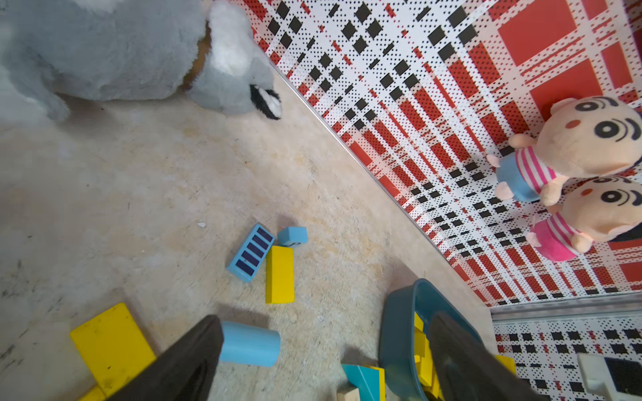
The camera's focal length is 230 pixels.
### What distance lies between the short yellow brick at x=279, y=274 and the tips of the gripper? (in centimeters)
18.2 cm

### Lateral shift needed to align the end effector with the blue striped block at x=250, y=253? (in centimeters)
8.3 cm left

### How far are the tips of the gripper jaws from the pale blue cube at x=292, y=236? (in centimeters)
19.1 cm

### Determine the axial distance between the fingertips and the blue striped block at x=250, y=253. (in centimeters)
13.8 cm

